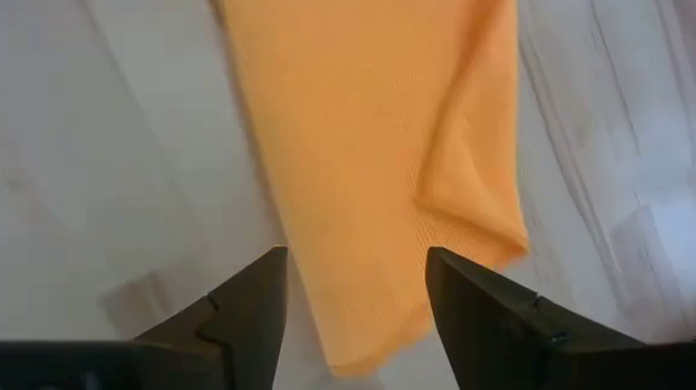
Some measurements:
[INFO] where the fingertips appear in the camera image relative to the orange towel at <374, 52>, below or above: below
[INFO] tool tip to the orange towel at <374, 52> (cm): 11.9
